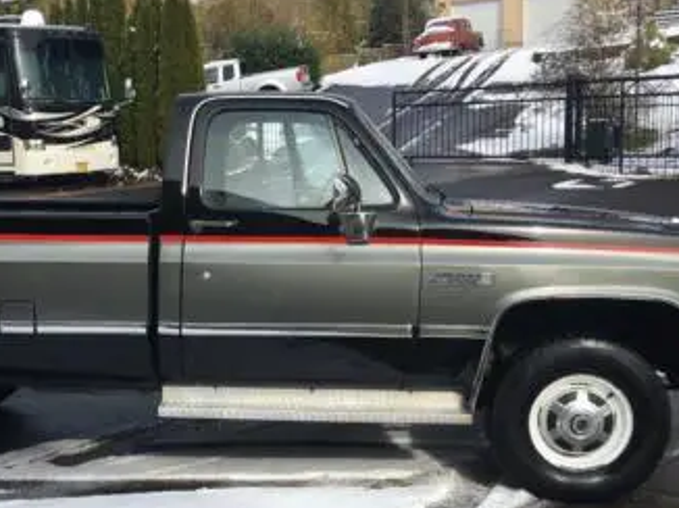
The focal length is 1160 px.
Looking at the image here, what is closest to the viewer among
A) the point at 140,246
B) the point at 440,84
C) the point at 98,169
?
the point at 140,246

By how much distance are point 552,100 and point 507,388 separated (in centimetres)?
1948

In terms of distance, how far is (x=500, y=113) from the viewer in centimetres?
2731

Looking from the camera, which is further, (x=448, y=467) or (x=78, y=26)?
(x=78, y=26)

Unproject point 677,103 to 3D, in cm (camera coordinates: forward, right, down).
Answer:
(2162, 598, -267)

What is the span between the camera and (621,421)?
5694 millimetres

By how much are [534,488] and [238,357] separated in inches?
61.6

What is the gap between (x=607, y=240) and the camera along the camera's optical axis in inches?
220

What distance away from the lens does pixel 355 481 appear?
19.3 feet

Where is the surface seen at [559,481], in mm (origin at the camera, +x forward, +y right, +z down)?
(5638, 1044, 1093)

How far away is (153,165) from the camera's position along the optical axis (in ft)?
86.1

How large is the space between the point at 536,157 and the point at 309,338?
59.0 ft

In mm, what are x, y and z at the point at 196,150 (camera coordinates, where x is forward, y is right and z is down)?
(5648, -696, -503)

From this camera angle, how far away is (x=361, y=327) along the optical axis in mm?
5585

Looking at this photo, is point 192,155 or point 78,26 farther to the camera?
point 78,26

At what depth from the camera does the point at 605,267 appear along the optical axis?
219 inches

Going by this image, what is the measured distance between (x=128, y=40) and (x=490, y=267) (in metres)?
22.5

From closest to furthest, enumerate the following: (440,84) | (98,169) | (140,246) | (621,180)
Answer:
(140,246) → (621,180) → (98,169) → (440,84)

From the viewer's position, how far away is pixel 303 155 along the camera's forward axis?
5688 mm

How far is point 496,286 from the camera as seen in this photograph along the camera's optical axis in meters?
5.55

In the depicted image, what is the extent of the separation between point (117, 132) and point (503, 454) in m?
21.5

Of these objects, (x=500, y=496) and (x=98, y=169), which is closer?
(x=500, y=496)

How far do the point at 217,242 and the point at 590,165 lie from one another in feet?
54.3
